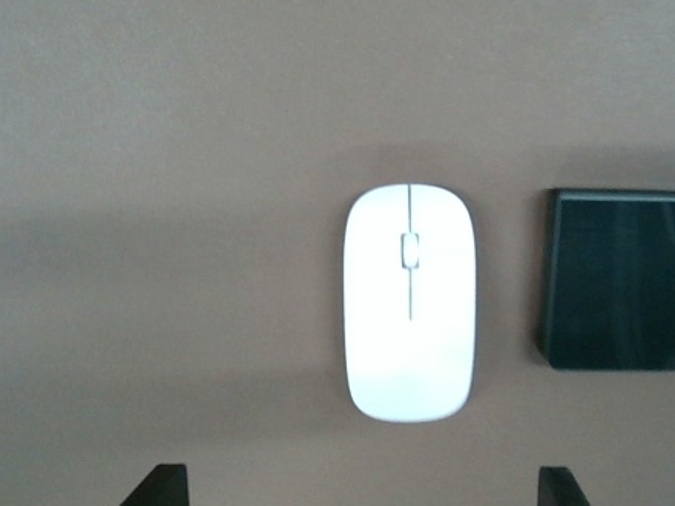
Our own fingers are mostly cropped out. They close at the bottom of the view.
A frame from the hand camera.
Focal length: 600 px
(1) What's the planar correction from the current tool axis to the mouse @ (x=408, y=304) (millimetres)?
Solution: right 14 millimeters; up 41 millimeters
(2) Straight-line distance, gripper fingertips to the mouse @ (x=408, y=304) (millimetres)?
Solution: 105 millimeters
